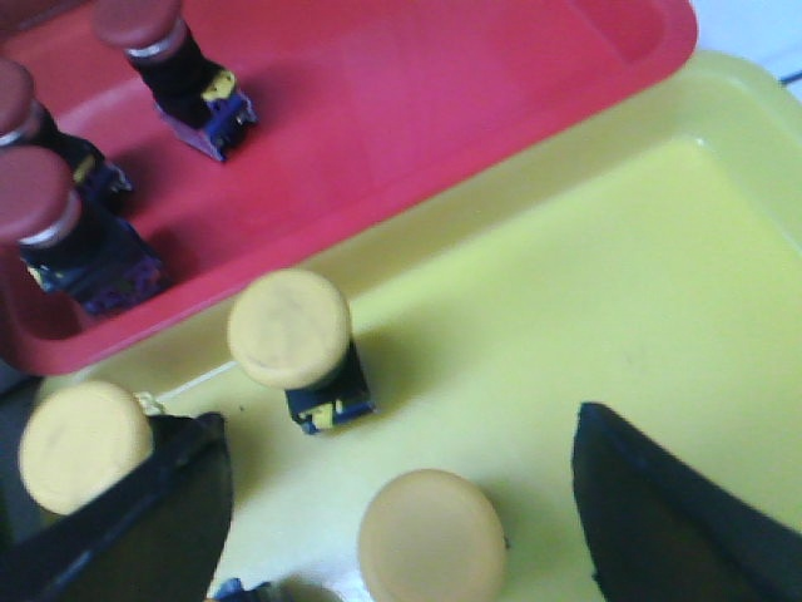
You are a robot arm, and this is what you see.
The range from the camera to the yellow tray near (617, 266) is 26.4 cm.
In camera coordinates, the yellow button near (432, 546) has a depth of 15.9 cm.
To center on the yellow tray near (617, 266), the arm must translate right.
